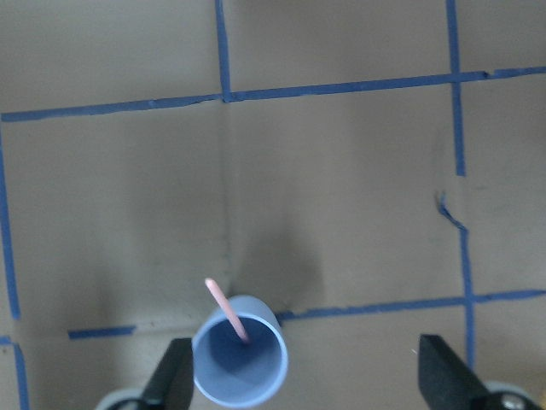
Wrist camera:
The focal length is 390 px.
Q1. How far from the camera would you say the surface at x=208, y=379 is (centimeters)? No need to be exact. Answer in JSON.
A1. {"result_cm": 34}

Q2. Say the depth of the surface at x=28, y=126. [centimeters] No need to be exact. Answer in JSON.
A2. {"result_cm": 41}

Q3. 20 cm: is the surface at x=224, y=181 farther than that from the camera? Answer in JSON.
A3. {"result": true}

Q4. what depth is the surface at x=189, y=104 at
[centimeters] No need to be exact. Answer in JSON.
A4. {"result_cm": 41}

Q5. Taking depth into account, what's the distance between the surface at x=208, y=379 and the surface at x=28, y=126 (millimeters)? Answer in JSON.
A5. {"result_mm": 316}

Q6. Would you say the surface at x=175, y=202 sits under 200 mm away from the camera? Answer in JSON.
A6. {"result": false}

